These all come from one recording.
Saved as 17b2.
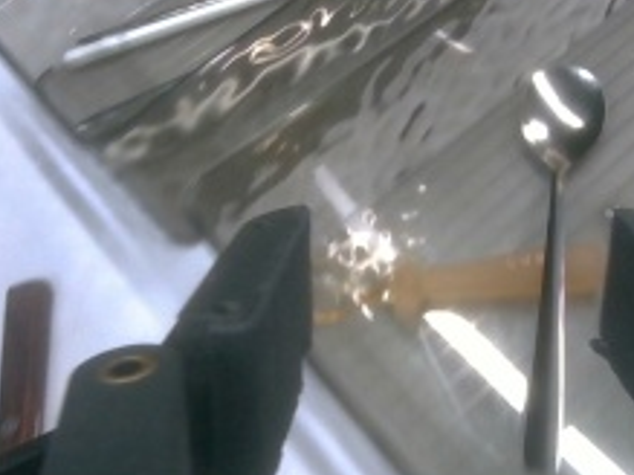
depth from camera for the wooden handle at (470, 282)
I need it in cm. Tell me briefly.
23.1cm, roughly.
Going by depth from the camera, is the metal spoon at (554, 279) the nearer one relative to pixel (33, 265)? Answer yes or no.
yes
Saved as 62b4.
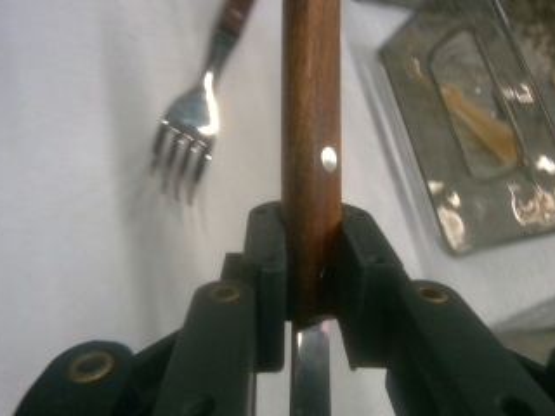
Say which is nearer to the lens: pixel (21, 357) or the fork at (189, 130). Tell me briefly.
Pixel (21, 357), it seems.
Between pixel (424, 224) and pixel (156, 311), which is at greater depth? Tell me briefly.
The more distant is pixel (424, 224).
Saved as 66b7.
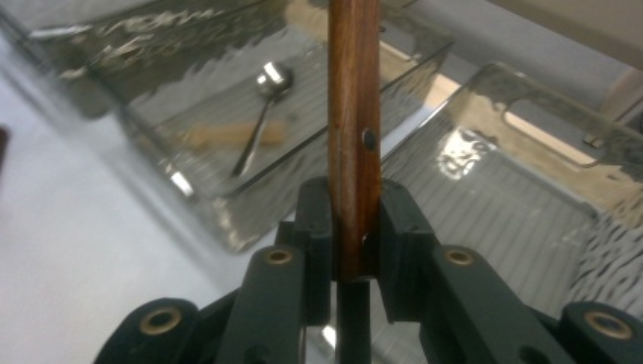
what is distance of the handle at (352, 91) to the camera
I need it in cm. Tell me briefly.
The handle at (352, 91) sits about 8.5cm away.
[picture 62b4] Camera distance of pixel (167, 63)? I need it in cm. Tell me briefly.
17.4cm from the camera.
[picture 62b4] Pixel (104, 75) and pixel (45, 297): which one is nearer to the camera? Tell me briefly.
Pixel (45, 297) sits closer.
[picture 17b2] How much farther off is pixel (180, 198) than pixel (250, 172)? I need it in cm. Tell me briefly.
My estimate is 5.1cm.
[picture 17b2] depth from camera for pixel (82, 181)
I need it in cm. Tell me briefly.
It's about 31.3cm away.
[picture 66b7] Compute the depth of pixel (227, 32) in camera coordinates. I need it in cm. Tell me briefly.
Pixel (227, 32) sits about 29.2cm away.
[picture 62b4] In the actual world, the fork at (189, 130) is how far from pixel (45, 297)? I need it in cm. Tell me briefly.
~8.6cm
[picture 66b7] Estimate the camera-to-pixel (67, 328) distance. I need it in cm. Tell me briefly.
Somewhere near 19.5cm.
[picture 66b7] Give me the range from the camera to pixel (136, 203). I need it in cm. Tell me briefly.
Looks like 24.9cm.
